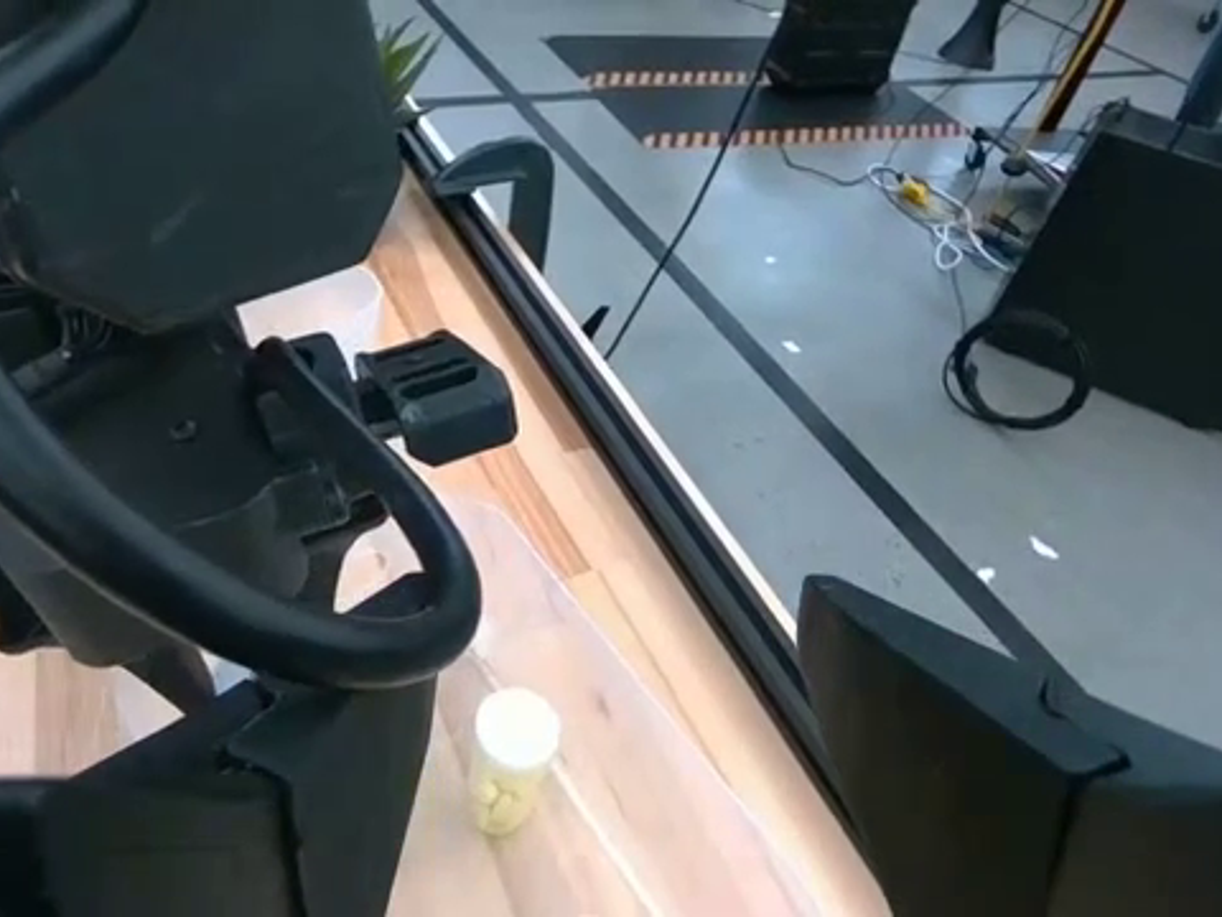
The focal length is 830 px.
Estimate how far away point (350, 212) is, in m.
0.121
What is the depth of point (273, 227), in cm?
11.7
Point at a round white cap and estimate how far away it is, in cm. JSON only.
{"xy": [515, 724], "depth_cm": 26.7}
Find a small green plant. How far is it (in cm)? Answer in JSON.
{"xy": [408, 52], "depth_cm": 55.2}
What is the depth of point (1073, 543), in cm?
166.5
